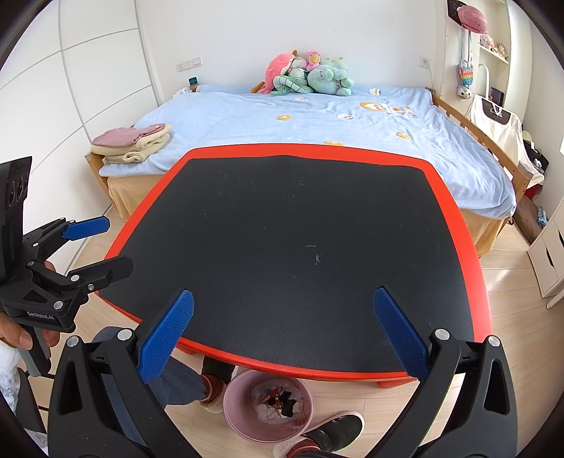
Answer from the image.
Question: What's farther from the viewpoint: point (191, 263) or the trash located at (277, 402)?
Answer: The trash located at (277, 402)

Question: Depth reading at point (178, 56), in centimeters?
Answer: About 125.1 cm

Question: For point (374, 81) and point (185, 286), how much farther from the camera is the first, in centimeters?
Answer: About 89.7 cm

